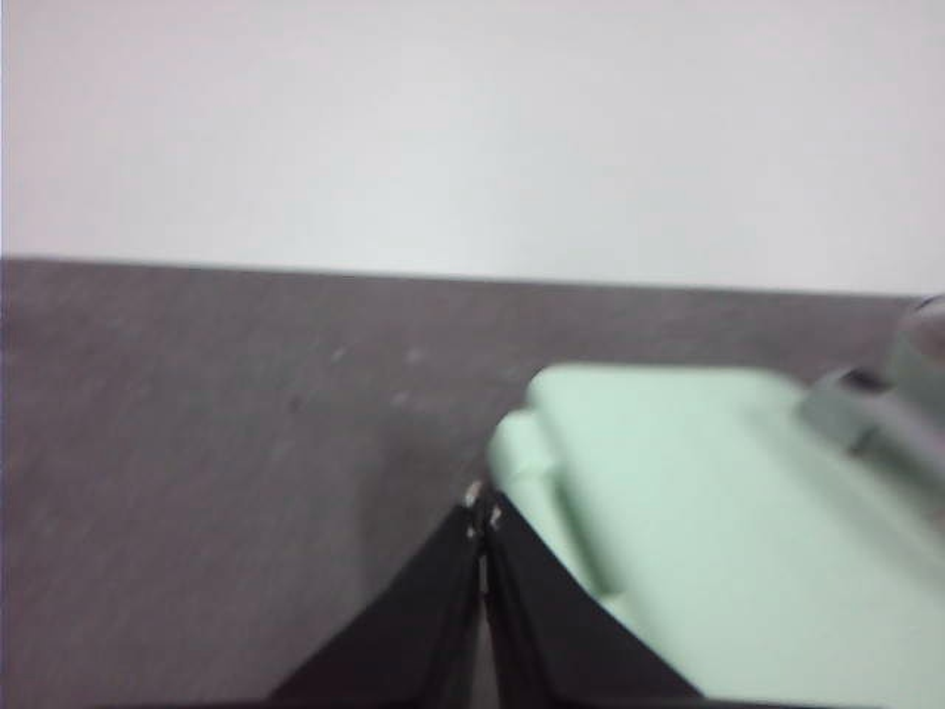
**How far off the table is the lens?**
0.263m

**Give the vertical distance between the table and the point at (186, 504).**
0.000m

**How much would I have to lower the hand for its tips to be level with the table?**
0.181m

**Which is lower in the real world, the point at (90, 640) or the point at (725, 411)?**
the point at (90, 640)

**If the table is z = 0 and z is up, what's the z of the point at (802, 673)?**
0.091m

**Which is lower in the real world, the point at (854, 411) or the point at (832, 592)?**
the point at (832, 592)

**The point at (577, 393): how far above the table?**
0.087m

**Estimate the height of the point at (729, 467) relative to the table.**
0.089m

